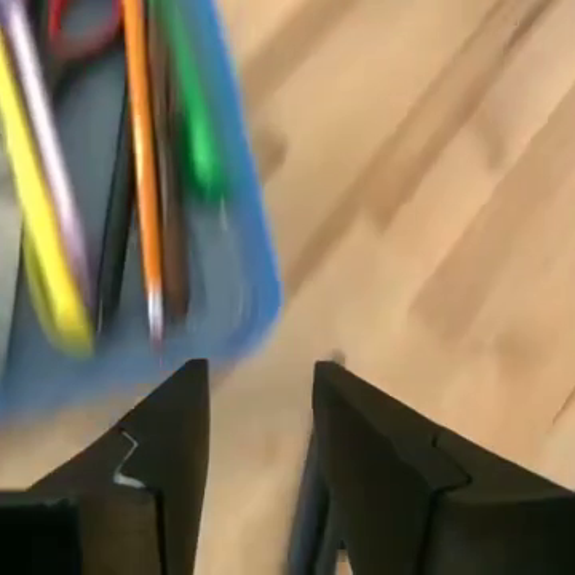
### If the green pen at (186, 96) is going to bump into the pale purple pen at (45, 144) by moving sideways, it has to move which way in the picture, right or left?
left

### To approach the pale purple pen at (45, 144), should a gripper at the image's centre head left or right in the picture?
left

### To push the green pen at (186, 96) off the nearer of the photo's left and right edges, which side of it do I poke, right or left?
right

